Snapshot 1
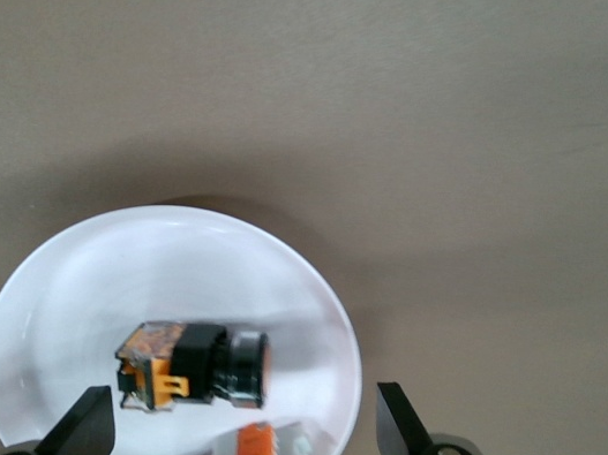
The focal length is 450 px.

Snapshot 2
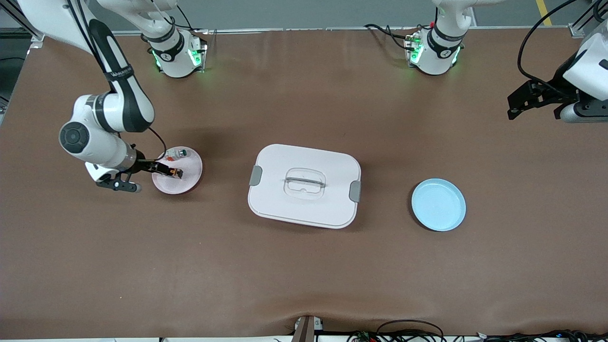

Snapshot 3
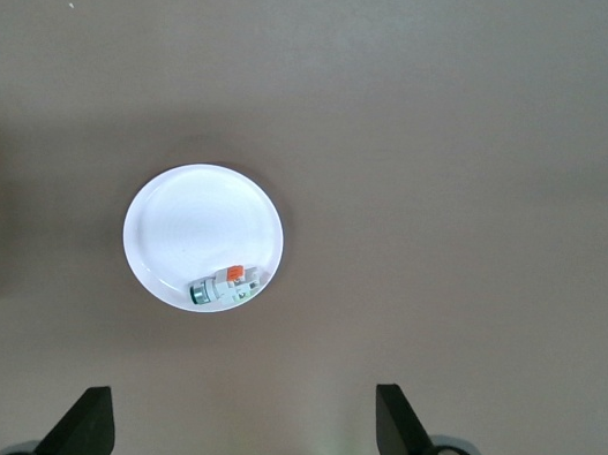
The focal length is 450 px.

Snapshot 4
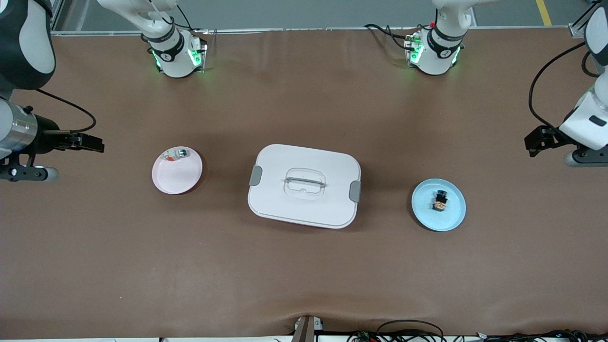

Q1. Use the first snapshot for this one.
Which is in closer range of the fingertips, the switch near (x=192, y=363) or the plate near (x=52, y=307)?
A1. The switch.

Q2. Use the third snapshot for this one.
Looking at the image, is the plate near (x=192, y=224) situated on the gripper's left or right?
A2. Left.

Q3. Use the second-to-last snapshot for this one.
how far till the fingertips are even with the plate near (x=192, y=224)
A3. Roughly 37 centimetres.

